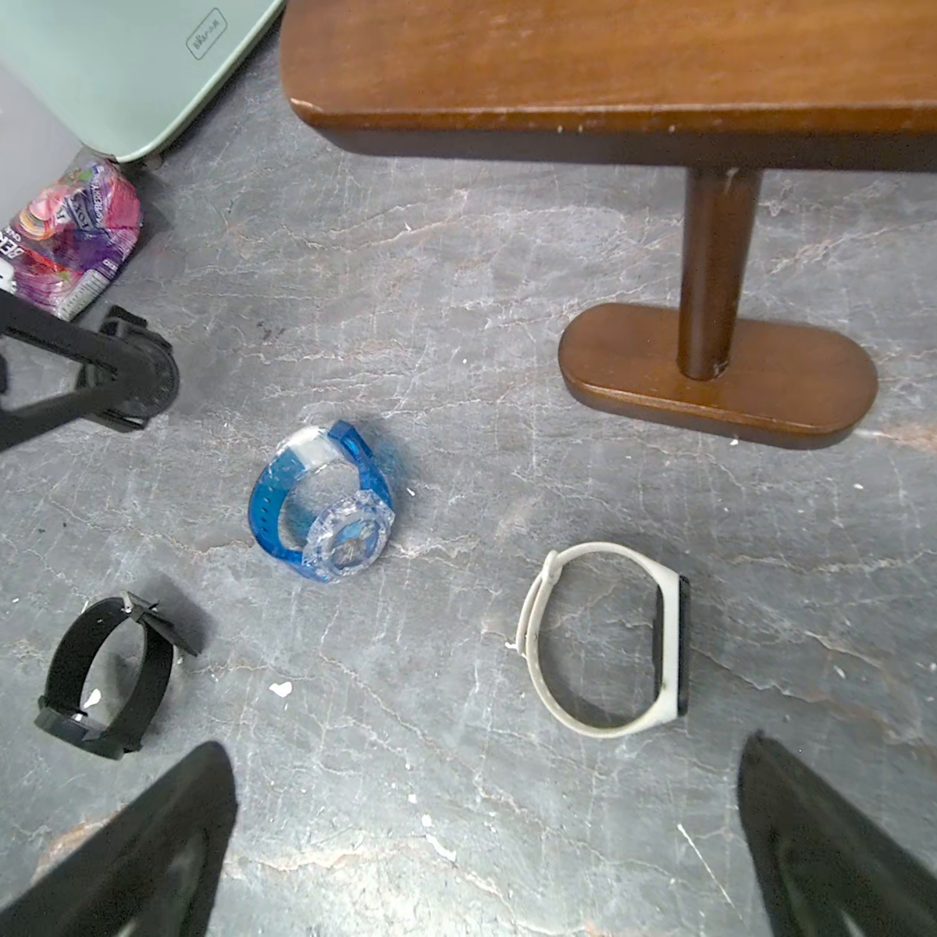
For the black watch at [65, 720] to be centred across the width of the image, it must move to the right.
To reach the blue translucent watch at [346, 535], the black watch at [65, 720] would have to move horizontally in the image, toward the right.
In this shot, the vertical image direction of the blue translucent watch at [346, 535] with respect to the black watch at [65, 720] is up.
